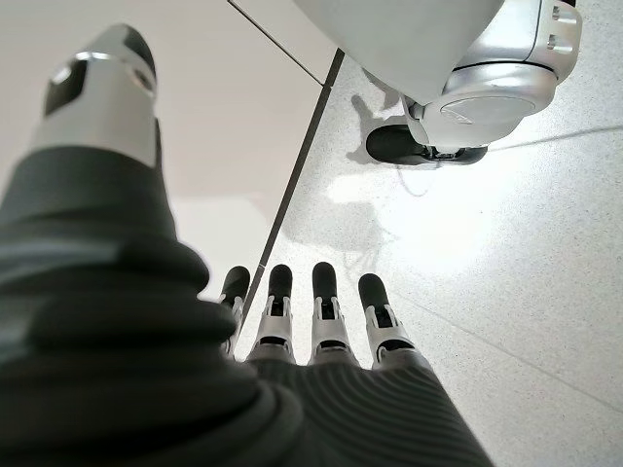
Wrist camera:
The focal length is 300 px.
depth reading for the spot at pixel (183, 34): 254 millimetres.
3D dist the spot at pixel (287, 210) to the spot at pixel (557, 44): 481 millimetres.
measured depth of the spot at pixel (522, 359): 502 millimetres.
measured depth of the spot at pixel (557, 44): 189 millimetres.
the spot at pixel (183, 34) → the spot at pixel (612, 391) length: 735 millimetres.
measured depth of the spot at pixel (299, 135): 507 millimetres.
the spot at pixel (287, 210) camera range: 630 millimetres.
